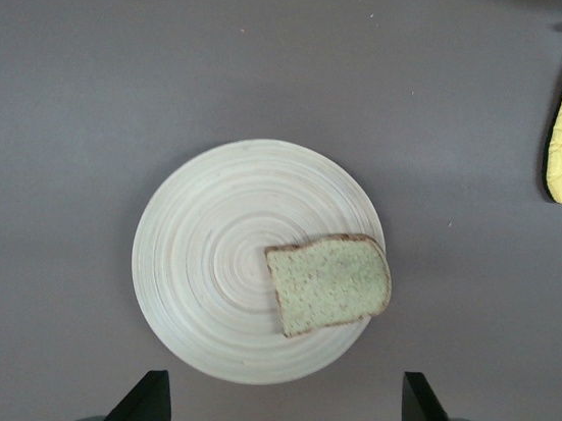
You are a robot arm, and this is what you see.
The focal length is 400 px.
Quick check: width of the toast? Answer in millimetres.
141mm
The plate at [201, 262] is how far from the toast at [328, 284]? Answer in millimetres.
158mm
